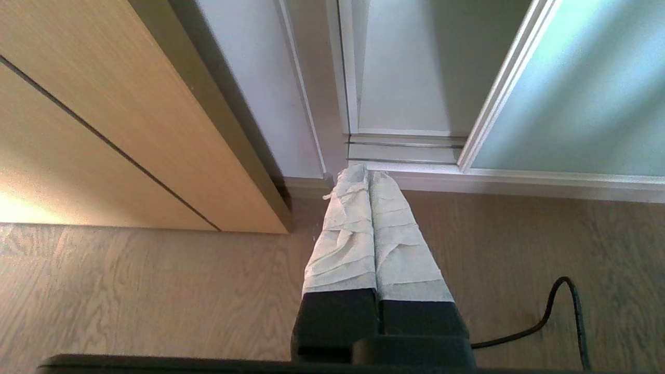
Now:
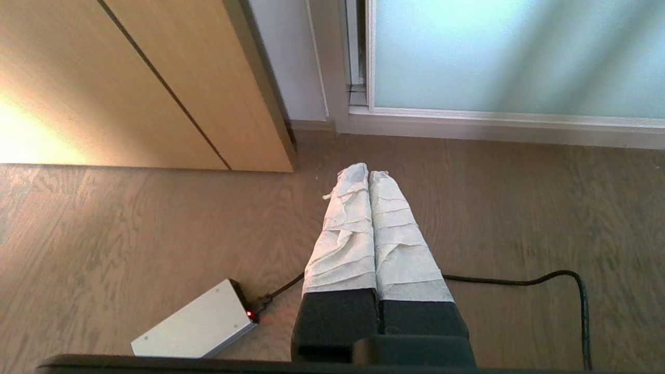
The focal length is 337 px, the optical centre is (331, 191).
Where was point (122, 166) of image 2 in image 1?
[102, 225]
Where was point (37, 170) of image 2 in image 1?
[10, 229]
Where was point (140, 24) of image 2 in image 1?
[102, 118]
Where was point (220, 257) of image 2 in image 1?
[209, 332]
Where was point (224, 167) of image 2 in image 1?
[212, 228]
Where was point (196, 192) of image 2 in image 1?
[182, 256]
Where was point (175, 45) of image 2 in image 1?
[146, 136]
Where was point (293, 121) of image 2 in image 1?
[287, 179]
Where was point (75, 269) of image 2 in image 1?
[49, 347]
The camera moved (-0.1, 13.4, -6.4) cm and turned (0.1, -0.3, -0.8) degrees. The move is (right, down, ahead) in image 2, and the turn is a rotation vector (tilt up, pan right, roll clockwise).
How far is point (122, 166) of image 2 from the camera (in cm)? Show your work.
Match in image 1: (102, 225)
Lens distortion: small
Without the rotation = (102, 225) rotated by (-0.1, 0.3, 0.8) degrees = (104, 222)
Shift in y = 222 - 166 = 56 px
Pixels from centre = 222 - 191 = 31 px
Depth = (focal length * move down - pixels from centre * move ahead) / shift = (337 * 13.4 - 31 * (-6.4)) / 56 = (4515.8 - (-198.4)) / 56 = 4714.2 / 56 = 84.2 cm
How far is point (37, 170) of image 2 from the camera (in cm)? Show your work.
Match in image 1: (10, 229)
Lens distortion: small
Without the rotation = (10, 229) rotated by (-0.1, 0.3, 0.8) degrees = (13, 225)
Shift in y = 225 - 170 = 55 px
Pixels from centre = 225 - 191 = 34 px
Depth = (focal length * move down - pixels from centre * move ahead) / shift = (337 * 13.4 - 34 * (-6.4)) / 55 = (4515.8 - (-217.6)) / 55 = 4733.4 / 55 = 86.1 cm
